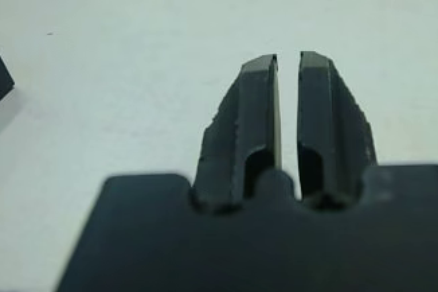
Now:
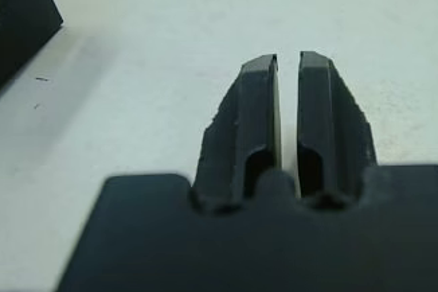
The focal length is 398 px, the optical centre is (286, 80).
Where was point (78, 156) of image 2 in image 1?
[11, 218]
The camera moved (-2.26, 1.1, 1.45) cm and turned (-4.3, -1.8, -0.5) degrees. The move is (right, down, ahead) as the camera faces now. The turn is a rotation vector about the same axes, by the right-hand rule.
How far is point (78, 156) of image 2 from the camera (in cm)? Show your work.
Same point in image 1: (11, 218)
Lens distortion: small
With the camera's turn undone = (11, 218) rotated by (4.3, 1.8, 0.5) degrees = (34, 181)
Shift in x = 34 − 78 = -44 px
Pixels from centre = 34 − 286 = -252 px
Depth = (focal length × move right − pixels from centre × move ahead) ÷ shift = (398 × (-2.26) − (-252) × 1.45) ÷ (-44) = (-899.48 − (-365.4)) ÷ (-44) = -534.08 ÷ (-44) = 12.1 cm
